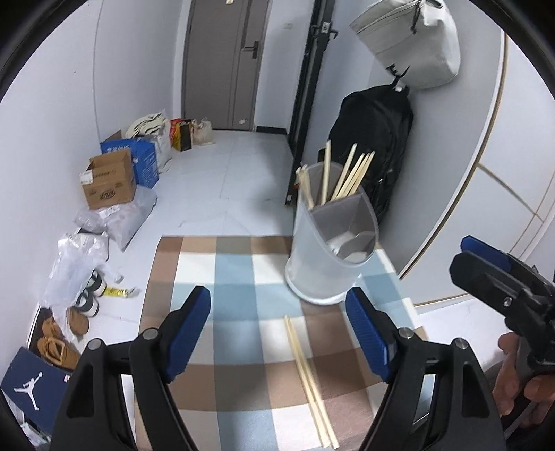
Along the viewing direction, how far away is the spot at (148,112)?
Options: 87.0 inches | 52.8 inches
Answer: 52.8 inches
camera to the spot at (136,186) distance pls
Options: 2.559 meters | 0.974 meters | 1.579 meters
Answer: 0.974 meters
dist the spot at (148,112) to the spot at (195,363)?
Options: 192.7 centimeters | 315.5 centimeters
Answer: 192.7 centimeters
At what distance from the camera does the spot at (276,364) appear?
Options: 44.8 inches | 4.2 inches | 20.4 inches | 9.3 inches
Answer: 9.3 inches
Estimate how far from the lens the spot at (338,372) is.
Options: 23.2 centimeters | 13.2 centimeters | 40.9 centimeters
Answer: 23.2 centimeters
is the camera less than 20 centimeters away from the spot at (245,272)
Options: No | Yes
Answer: No
